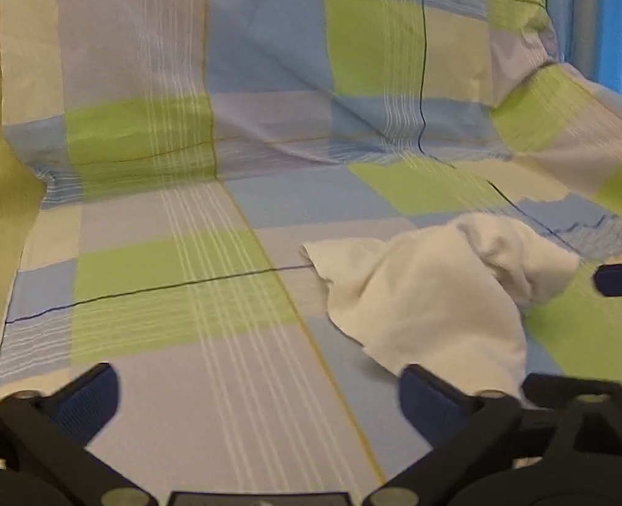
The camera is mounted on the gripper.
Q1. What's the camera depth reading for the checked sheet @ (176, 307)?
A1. The image puts the checked sheet @ (176, 307) at a depth of 13.2 inches.

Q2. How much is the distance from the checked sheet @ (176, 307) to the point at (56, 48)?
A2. A string stretched from the checked sheet @ (176, 307) to the point at (56, 48) would measure 12.2 inches.

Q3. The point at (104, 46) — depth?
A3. The point at (104, 46) has a depth from the camera of 16.4 inches.

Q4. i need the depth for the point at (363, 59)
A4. The point at (363, 59) is at a depth of 22.9 inches.

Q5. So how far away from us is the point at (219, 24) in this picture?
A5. The z-distance from the camera to the point at (219, 24) is 18.1 inches.

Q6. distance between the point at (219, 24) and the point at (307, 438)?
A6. The actual distance between the point at (219, 24) and the point at (307, 438) is close to 16.9 inches.

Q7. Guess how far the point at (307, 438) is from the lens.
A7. The z-distance from the camera to the point at (307, 438) is 9.7 inches.

